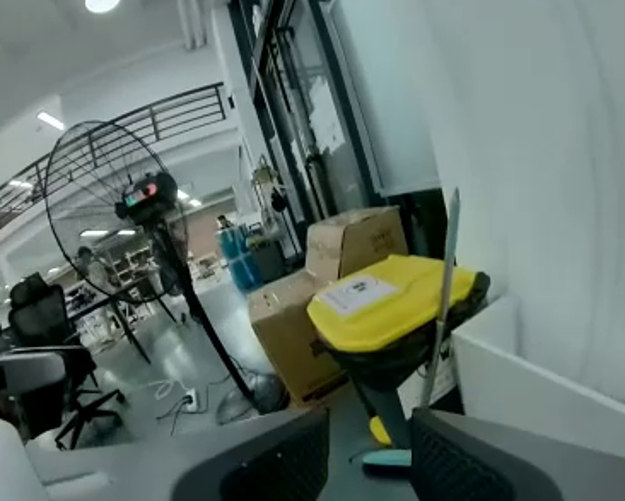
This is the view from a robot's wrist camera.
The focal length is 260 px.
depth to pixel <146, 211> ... 94.6 centimetres
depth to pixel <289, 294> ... 108.7 centimetres
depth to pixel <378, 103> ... 126.1 centimetres
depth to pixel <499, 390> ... 32.7 centimetres
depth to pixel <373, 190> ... 151.5 centimetres
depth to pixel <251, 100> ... 373.7 centimetres
